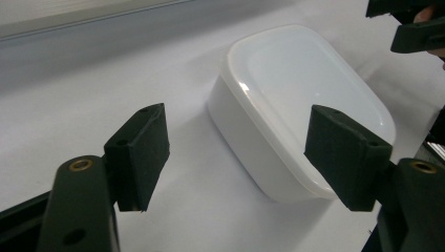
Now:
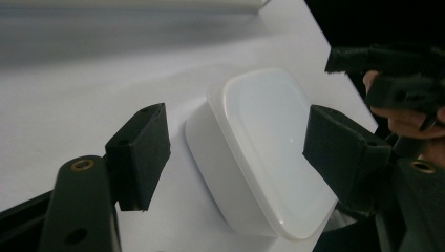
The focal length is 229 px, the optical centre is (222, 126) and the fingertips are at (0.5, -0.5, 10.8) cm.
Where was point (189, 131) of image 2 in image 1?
[211, 108]
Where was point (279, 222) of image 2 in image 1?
[314, 182]
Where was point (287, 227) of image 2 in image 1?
[322, 186]
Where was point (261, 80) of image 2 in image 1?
[274, 40]
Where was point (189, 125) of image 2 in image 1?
[210, 103]
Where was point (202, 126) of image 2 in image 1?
[221, 102]
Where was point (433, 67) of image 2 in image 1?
out of view
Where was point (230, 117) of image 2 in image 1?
[245, 86]
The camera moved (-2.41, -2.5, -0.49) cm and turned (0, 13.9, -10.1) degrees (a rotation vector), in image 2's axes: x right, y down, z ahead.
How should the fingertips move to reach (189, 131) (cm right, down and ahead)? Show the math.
Match in image 1: (211, 108)
Lens distortion: small
Corrected for the turn = (211, 108) rotated by (0, -13.9, 10.1) degrees = (157, 101)
Shift in x = 157 - 189 = -32 px
Pixels from centre = 157 - 222 = -65 px
Depth = (focal length × move right - pixels from centre × move ahead) / shift = (229 × (-2.41) - (-65) × (-0.49)) / (-32) = (-551.89 - 31.85) / (-32) = -583.74 / (-32) = 18.2 cm
Right of the camera = (x - centre x) × depth / focal length = (189 - 222) × 18.2 / 229 = -2.6 cm
Down from the camera = (y - centre y) × depth / focal length = (131 - 126) × 18.2 / 229 = 0.4 cm
Offset = (right, down, depth) - fingertips = (-2.6, 0.4, 18.2) - (0.5, -0.5, 10.8) = (-3.1, 0.9, 7.4) cm
If I closed now, would that point be between the fingertips? no
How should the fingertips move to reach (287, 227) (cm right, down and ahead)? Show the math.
Match in image 1: (322, 186)
Lens distortion: small
Corrected for the turn = (322, 186) rotated by (0, -13.9, 10.1) degrees = (250, 193)
Shift in x = 250 - 287 = -37 px
Pixels from centre = 250 - 222 = 28 px
Depth = (focal length × move right - pixels from centre × move ahead) / shift = (229 × (-2.41) - 28 × (-0.49)) / (-37) = (-551.89 - (-13.72)) / (-37) = -538.17 / (-37) = 14.5 cm
Right of the camera = (x - centre x) × depth / focal length = (287 - 222) × 14.5 / 229 = 4.1 cm
Down from the camera = (y - centre y) × depth / focal length = (227 - 126) × 14.5 / 229 = 6.4 cm
Offset = (right, down, depth) - fingertips = (4.1, 6.4, 14.5) - (0.5, -0.5, 10.8) = (3.6, 6.9, 3.7) cm
If I closed now, would that point be between the fingertips? no
